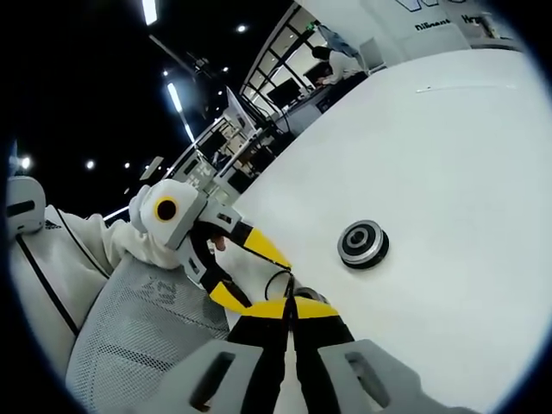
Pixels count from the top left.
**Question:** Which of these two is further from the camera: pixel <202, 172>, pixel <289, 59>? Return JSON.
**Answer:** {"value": "pixel <202, 172>"}

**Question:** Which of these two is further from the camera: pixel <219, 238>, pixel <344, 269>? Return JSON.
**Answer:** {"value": "pixel <219, 238>"}

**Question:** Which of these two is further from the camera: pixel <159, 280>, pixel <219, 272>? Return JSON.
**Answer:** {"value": "pixel <159, 280>"}

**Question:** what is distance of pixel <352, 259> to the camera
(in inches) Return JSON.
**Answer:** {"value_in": 5.3}

